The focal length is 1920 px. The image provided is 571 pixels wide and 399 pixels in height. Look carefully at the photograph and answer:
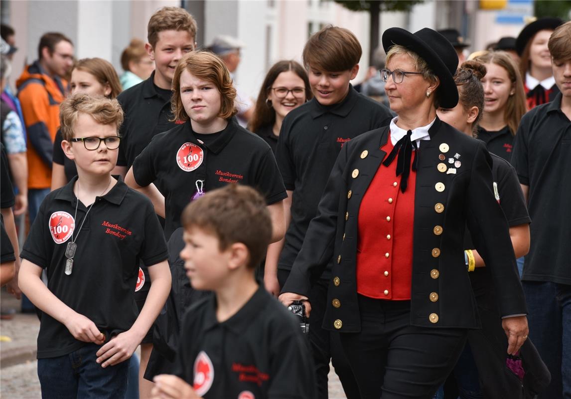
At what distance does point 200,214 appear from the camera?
6.09m

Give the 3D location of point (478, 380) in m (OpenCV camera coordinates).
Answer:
(0.97, 0.91, 9.68)

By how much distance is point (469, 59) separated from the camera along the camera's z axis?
1171 cm

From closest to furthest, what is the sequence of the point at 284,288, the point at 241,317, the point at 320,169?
1. the point at 241,317
2. the point at 284,288
3. the point at 320,169

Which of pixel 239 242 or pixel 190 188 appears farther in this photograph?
pixel 190 188

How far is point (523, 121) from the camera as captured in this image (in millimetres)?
11161

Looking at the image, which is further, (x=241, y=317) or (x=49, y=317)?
(x=49, y=317)

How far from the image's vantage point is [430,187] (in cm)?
806

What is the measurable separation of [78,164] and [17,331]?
820 centimetres

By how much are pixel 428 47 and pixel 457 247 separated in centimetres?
86

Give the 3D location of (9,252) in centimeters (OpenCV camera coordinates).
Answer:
(-126, 24, 879)

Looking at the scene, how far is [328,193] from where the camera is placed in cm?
861

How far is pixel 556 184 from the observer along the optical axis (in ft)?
34.5

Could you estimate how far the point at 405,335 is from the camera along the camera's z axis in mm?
7983

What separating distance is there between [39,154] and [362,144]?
32.2 feet

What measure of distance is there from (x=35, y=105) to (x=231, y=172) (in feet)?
29.4

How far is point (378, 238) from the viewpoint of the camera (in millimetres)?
8102

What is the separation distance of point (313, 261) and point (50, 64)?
11436 millimetres

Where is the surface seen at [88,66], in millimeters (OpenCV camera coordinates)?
(-1358, -917, 13270)

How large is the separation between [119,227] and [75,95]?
2.99 feet

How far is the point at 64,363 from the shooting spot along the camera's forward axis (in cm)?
835

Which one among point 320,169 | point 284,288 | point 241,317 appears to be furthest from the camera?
point 320,169

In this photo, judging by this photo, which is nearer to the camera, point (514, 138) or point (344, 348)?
point (344, 348)
